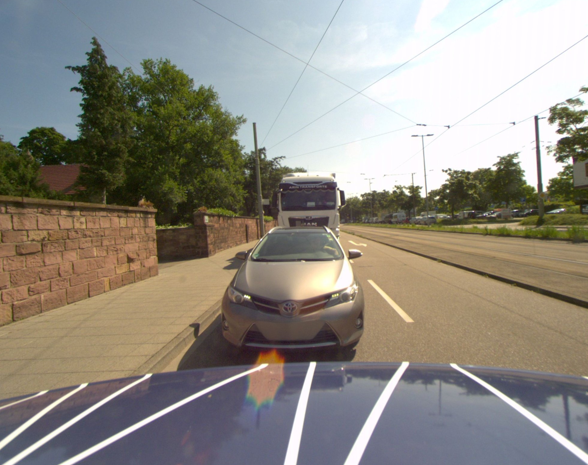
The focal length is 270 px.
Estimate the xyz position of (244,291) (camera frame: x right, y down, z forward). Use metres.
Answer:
(-0.57, 0.69, 3.32)

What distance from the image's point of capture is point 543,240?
40.8 feet

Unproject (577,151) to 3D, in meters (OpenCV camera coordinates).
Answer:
(20.22, -5.78, 17.83)

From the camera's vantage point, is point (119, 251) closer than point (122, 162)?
Yes

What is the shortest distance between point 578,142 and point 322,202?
18.4 meters

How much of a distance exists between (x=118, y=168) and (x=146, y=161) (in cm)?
1523

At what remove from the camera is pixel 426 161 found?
28.2 metres

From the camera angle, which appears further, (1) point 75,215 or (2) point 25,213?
(1) point 75,215

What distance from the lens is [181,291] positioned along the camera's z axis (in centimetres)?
686

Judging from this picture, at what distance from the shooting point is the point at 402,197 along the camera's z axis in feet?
203

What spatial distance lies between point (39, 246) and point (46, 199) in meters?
20.4

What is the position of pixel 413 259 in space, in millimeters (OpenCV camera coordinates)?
(4979, 1093, 11018)

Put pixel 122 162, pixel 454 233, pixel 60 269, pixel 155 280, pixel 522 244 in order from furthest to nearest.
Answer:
pixel 454 233 > pixel 122 162 > pixel 522 244 > pixel 155 280 > pixel 60 269

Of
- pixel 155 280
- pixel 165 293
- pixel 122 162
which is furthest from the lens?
pixel 122 162

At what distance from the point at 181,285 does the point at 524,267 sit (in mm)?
9704

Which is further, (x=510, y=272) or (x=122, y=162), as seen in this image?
(x=122, y=162)

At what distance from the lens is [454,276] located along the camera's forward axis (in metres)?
7.50

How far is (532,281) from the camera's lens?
611 cm

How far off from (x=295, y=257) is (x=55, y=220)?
451 cm

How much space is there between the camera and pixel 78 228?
5790 mm

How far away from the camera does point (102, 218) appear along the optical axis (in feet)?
21.2

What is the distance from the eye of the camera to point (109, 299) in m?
6.38

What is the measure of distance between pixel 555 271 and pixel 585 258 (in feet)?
8.57
